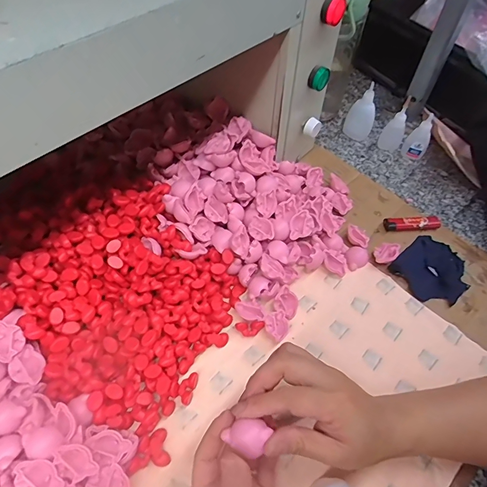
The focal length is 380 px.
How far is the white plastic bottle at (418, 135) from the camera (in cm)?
58.4
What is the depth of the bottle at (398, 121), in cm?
59.2
